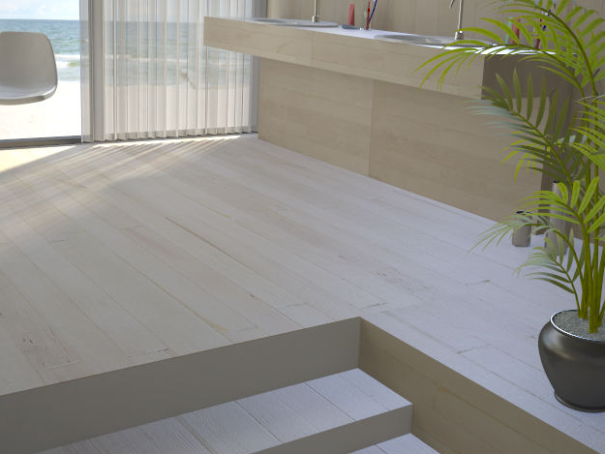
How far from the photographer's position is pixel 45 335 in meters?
2.47

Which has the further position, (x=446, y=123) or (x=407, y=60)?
(x=446, y=123)

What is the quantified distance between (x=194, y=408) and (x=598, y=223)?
121 cm

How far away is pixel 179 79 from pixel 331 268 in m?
2.56

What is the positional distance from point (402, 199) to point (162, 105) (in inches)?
72.3

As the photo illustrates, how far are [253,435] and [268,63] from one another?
342 centimetres

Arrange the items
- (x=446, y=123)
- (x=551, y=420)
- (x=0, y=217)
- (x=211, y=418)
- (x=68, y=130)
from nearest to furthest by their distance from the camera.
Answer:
(x=551, y=420) < (x=211, y=418) < (x=0, y=217) < (x=446, y=123) < (x=68, y=130)

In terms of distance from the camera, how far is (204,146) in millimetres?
5237

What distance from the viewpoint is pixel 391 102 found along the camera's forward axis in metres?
4.36

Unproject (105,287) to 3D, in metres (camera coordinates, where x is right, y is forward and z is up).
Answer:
(-0.64, 2.86, -0.19)

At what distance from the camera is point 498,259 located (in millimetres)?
3285

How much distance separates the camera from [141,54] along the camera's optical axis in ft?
16.8

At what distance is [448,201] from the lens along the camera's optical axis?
13.4 feet

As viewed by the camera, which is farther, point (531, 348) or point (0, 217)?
point (0, 217)

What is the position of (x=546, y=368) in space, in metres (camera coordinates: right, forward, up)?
(0.61, 2.12, -0.35)

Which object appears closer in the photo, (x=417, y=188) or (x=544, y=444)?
(x=544, y=444)

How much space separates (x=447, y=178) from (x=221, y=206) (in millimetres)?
1083

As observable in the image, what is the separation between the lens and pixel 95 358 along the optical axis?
2.34 meters

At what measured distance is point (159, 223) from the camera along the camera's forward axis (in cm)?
360

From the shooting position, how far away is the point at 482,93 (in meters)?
3.26

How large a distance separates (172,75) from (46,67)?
886 millimetres

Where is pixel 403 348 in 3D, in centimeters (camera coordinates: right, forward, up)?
(29, 251, -35)

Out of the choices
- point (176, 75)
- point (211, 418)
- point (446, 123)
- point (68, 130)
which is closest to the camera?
point (211, 418)
